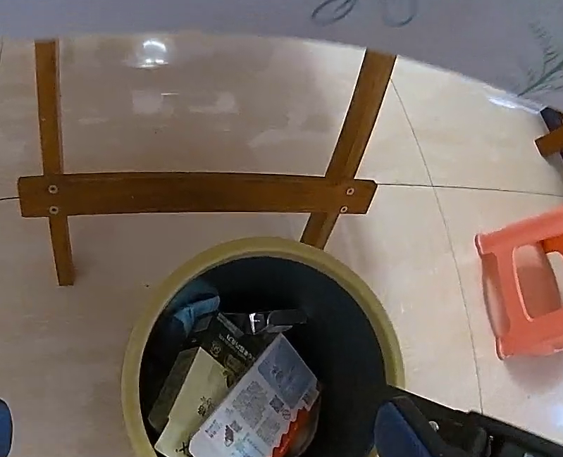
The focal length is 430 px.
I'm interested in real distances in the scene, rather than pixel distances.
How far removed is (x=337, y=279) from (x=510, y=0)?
305 mm

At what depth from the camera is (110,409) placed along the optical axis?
468 mm

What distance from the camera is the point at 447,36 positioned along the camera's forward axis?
10.9cm

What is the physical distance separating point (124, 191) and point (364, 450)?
1.105ft

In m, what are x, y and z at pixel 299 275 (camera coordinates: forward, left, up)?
(0.393, -0.016, -0.042)

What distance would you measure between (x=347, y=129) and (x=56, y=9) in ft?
1.497

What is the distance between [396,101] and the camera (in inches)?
34.35

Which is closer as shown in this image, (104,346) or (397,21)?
(397,21)

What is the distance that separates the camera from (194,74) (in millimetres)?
703

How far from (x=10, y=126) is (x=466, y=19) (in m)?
0.640

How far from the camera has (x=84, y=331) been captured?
491 mm

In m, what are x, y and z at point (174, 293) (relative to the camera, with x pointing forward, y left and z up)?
(0.310, 0.078, -0.048)

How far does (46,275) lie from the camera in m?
0.496

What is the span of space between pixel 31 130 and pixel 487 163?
3.052ft

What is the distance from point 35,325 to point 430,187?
2.356 ft

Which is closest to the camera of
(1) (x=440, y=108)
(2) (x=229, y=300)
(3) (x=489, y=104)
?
(2) (x=229, y=300)

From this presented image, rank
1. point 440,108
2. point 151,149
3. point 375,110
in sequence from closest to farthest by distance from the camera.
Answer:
point 375,110, point 151,149, point 440,108

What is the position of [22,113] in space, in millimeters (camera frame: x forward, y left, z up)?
(561, 381, 188)

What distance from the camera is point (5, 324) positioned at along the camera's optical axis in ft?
1.482

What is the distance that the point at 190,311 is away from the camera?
405 mm

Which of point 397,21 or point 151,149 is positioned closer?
point 397,21

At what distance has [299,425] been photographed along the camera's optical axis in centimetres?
40.1

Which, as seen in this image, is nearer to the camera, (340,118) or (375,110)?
(375,110)
